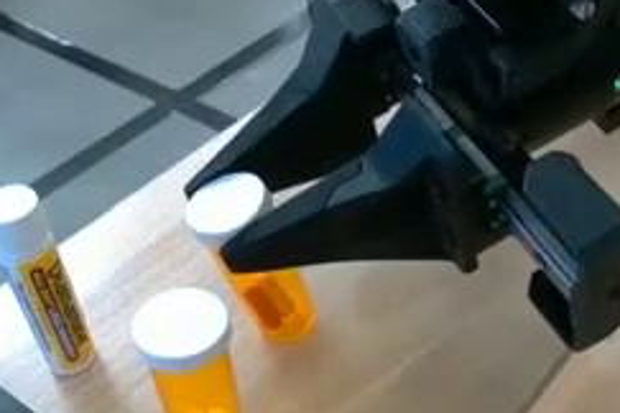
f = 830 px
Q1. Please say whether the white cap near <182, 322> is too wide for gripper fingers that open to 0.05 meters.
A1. No.

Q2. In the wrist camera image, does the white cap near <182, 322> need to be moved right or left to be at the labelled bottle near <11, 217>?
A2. Left.

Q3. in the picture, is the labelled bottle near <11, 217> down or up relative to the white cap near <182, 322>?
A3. Up.

